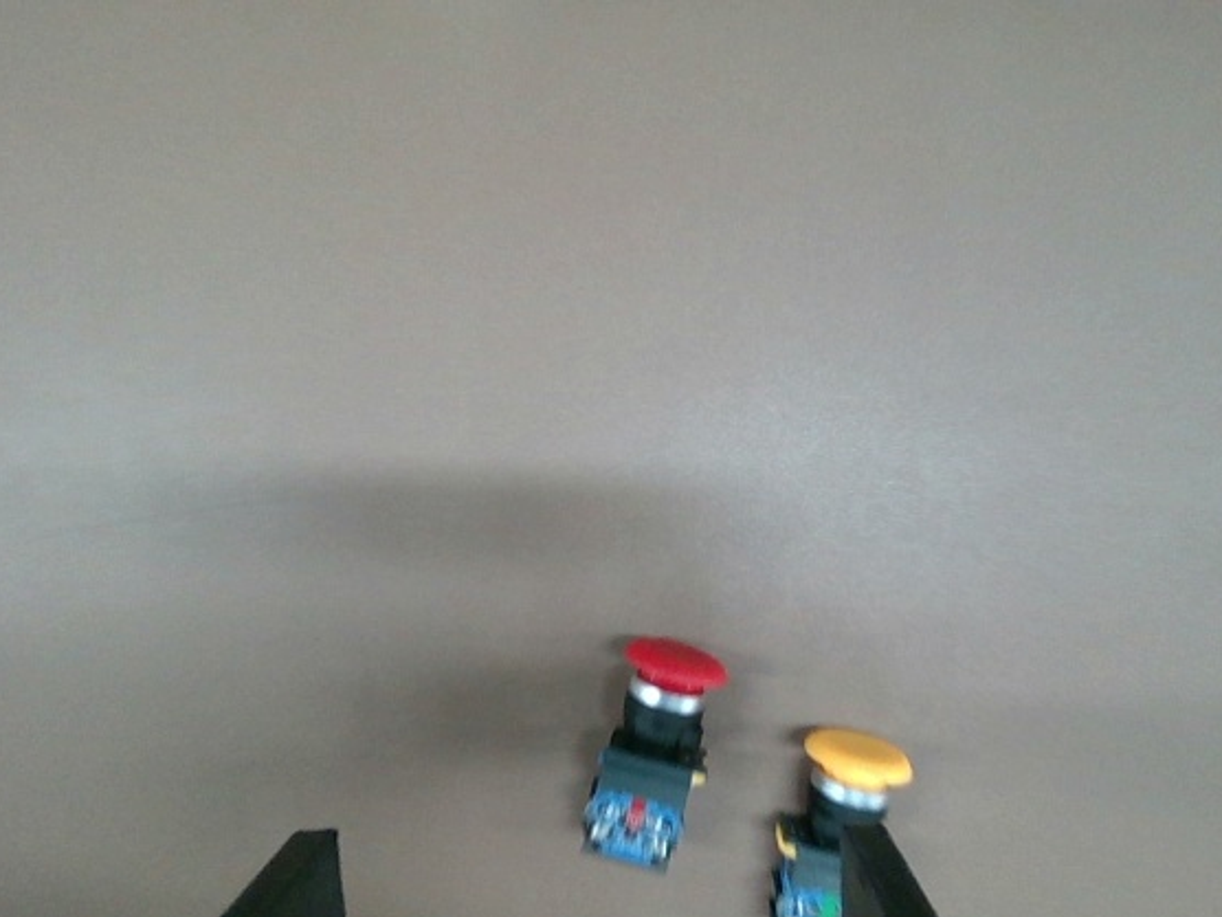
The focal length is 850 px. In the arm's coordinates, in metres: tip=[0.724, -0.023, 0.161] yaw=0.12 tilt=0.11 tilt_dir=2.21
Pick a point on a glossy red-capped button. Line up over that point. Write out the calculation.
Glossy red-capped button: at (673, 665)
Going straight down, the gripper lands at: (635, 689)
Offset right in the picture ~ 0.014 m
Offset up in the picture ~ 0.009 m
Picture right, in the arm's axes = (cos(yaw), sin(yaw)) = (cos(0.12), sin(0.12)) = (0.993, 0.120)
Picture up, in the arm's axes = (-sin(yaw), cos(yaw)) = (-0.120, 0.993)
Move = offset right * picture right + offset up * picture up = 0.014 * (0.993, 0.120) + 0.009 * (-0.120, 0.993) = (0.013, 0.011) m
Goal = tip + move = (0.724, -0.023) + (0.013, 0.011) = (0.737, -0.012) m
Length of the move = sqrt(0.013**2 + 0.011**2) = 0.017 m
Lined up to begin with (within 0.02 m)? 0.017 < 0.02, so yes
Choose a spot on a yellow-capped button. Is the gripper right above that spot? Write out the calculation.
Yellow-capped button: at (858, 759)
Going straight down, the gripper lands at: (635, 689)
Offset right in the picture ~ 0.079 m
Offset up in the picture ~ -0.025 m
Picture right, in the arm's axes = (cos(yaw), sin(yaw)) = (cos(0.12), sin(0.12)) = (0.993, 0.120)
Picture up, in the arm's axes = (-sin(yaw), cos(yaw)) = (-0.120, 0.993)
Move = offset right * picture right + offset up * picture up = 0.079 * (0.993, 0.120) + (-0.025) * (-0.120, 0.993) = (0.081, -0.015) m
Goal = tip + move = (0.724, -0.023) + (0.081, -0.015) = (0.805, -0.038) m
Length of the move = sqrt(0.081**2 + (-0.015)**2) = 0.082 m
Lined up (within 0.02 m)? 0.082 >= 0.02, so no
